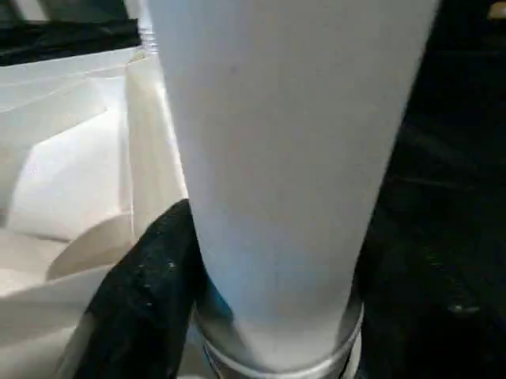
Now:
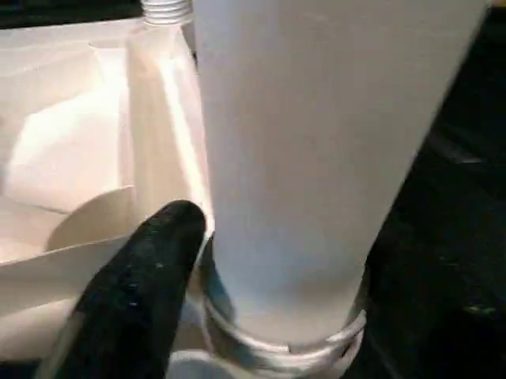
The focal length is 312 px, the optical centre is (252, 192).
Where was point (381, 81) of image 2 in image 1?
out of view
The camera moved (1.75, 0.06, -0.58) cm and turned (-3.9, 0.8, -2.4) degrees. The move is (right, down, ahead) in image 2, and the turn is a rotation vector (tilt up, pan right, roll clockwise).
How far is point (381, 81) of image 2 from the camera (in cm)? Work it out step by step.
Same point in image 1: out of view, so can't triangulate
Depth by eye ≈ 3.9 cm
